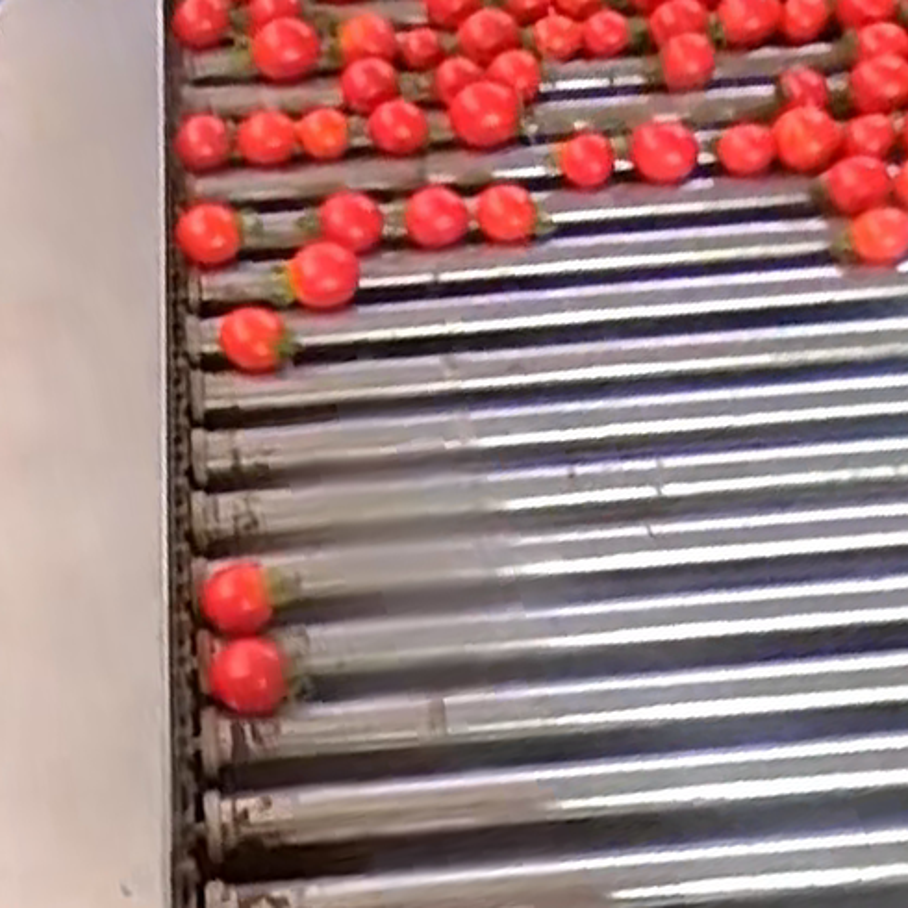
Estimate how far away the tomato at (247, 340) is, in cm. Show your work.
Endpoints: (216, 339), (286, 339)
True size ≈ 3.0 cm
Size in the image = 286 - 216 = 70 px
Focal length ≈ 1360 px
Depth = focal length * true size / size in the image = 1360 * 3.0 / 70 = 58.3 cm
